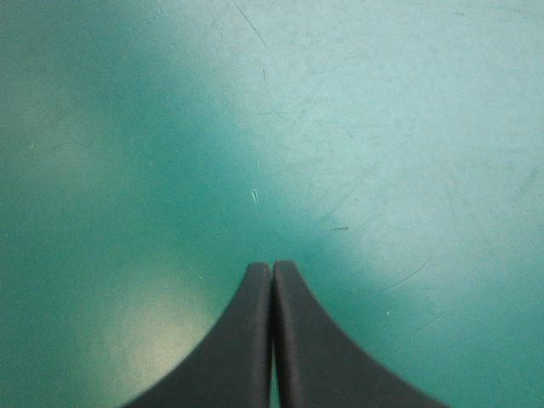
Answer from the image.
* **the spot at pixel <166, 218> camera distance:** 24.5 centimeters
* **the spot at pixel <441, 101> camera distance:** 22.6 centimeters
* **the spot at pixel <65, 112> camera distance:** 26.3 centimeters
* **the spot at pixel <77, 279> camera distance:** 25.0 centimeters
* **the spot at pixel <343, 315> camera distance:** 22.3 centimeters
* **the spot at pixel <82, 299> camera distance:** 24.9 centimeters
